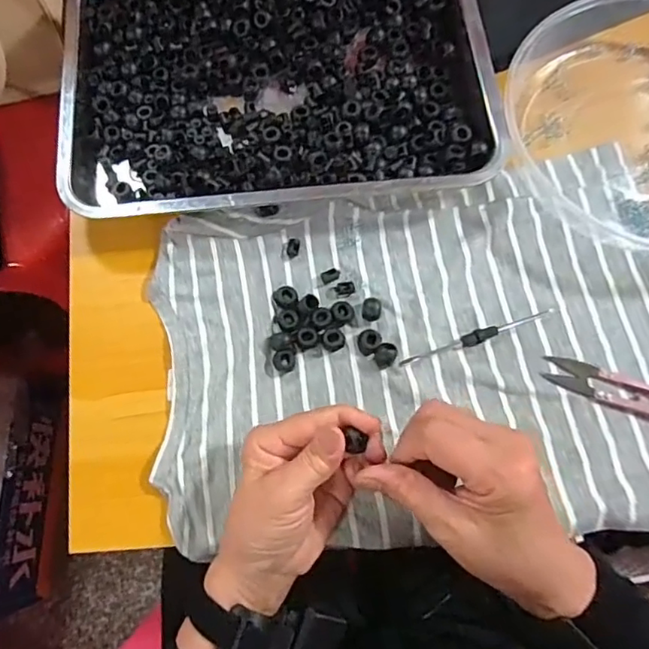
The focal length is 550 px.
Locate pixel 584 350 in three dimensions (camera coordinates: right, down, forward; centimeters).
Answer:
(18.0, 1.8, 44.9)

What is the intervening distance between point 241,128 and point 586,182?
0.916 feet

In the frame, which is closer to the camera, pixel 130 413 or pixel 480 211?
pixel 130 413

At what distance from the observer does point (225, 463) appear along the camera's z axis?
1.293 feet

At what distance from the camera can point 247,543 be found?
13.22 inches

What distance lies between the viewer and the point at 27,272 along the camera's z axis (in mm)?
594

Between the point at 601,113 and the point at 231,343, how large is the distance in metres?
0.357

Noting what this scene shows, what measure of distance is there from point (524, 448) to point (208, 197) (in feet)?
0.869

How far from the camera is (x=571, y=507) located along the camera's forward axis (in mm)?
417

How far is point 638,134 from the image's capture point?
50.1 centimetres

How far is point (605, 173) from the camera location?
48.7 cm

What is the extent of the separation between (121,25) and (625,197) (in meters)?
0.444

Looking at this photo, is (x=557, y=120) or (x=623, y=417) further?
(x=557, y=120)

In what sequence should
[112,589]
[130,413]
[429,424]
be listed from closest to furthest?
[429,424] < [130,413] < [112,589]

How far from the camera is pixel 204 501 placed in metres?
0.386

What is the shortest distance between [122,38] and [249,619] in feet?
1.558

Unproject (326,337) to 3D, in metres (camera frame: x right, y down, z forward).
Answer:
(-0.004, 0.009, 0.417)

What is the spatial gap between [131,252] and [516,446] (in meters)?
0.314

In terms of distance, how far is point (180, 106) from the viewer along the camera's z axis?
455 mm

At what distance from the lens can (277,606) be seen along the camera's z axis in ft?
1.185

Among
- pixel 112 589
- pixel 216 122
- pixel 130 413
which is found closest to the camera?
pixel 130 413

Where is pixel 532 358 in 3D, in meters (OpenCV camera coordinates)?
(0.143, 0.024, 0.442)

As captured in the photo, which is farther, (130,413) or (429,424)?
(130,413)
